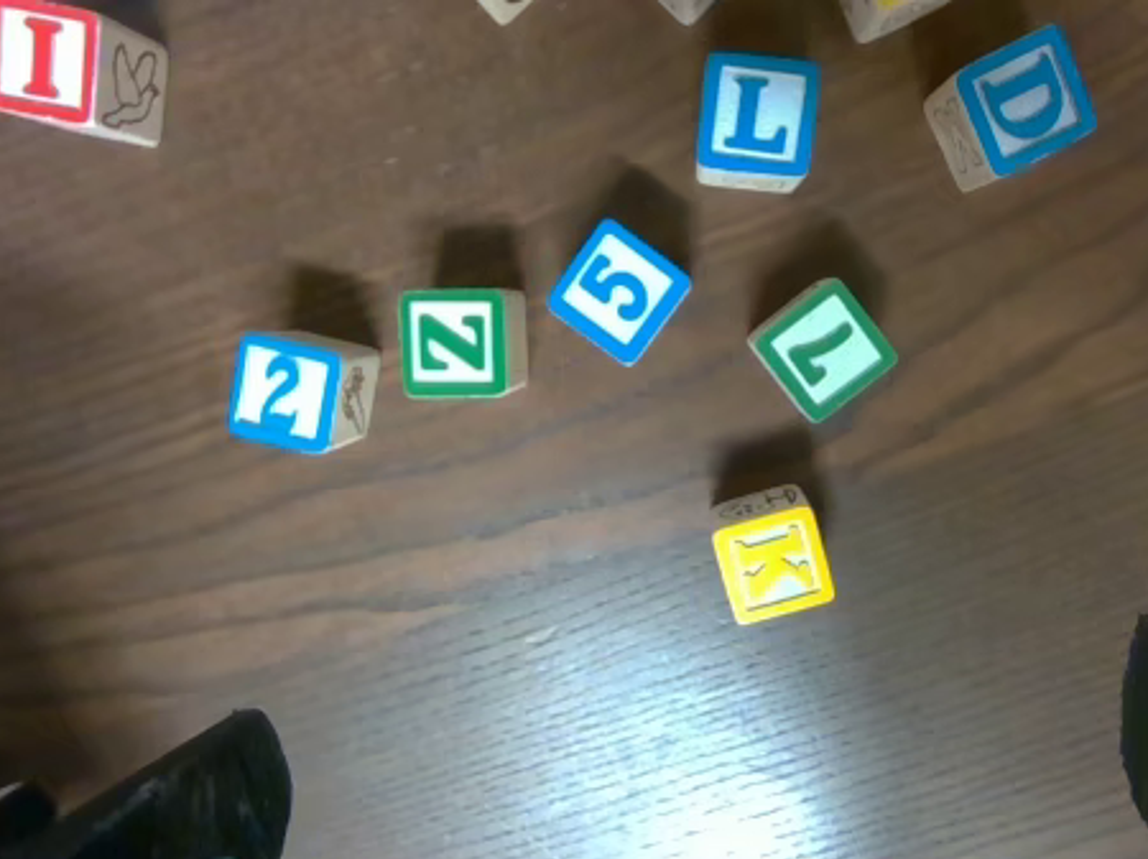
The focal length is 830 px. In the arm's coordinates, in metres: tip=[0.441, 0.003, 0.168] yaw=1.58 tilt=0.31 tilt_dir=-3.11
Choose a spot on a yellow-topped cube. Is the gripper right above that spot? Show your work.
Yellow-topped cube: at (766, 539)
Spot straight below the gripper: (686, 497)
Gap right in the image ≈ 0.024 m
Gap up in the image ≈ -0.007 m
Image right, in the arm's axes = (cos(yaw), sin(yaw)) = (cos(1.58), sin(1.58)) = (-0.009, 1.000)
Image up, in the arm's axes = (-sin(yaw), cos(yaw)) = (-1.000, -0.009)
Move = gap right * image right + gap up * image up = 0.024 * (-0.009, 1.000) + (-0.007) * (-1.000, -0.009) = (0.007, 0.024) m
Goal = tip + move = (0.441, 0.003) + (0.007, 0.024) = (0.448, 0.027) m
Distance to move = sqrt(0.007^2 + 0.024^2) = 0.025 m
Lined up (within 0.02 m)? 0.025 >= 0.02, so no
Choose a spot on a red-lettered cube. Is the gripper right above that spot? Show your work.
Red-lettered cube: at (72, 67)
Spot straight below the gripper: (686, 497)
Gap right in the image ≈ -0.166 m
Gap up in the image ≈ 0.122 m
Image right, in the arm's axes = (cos(yaw), sin(yaw)) = (cos(1.58), sin(1.58)) = (-0.009, 1.000)
Image up, in the arm's axes = (-sin(yaw), cos(yaw)) = (-1.000, -0.009)
Move = gap right * image right + gap up * image up = -0.166 * (-0.009, 1.000) + 0.122 * (-1.000, -0.009) = (-0.121, -0.167) m
Goal = tip + move = (0.441, 0.003) + (-0.121, -0.167) = (0.320, -0.164) m
Distance to move = sqrt((-0.121)^2 + (-0.167)^2) = 0.206 m
Lined up (within 0.02 m)? 0.206 >= 0.02, so no
